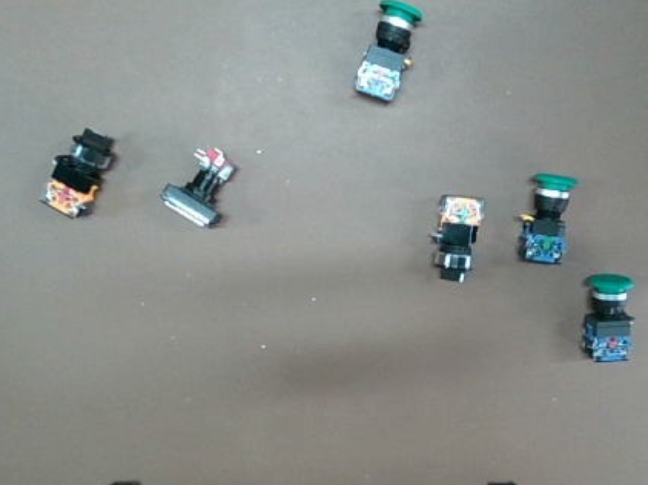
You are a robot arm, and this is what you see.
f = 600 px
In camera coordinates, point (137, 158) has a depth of 22 in.
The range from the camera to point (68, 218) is 22 in.
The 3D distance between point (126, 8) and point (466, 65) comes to 12 in.
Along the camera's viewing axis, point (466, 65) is 21 in out.
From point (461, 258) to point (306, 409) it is 8 in.
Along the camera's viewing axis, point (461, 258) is 21 in out.
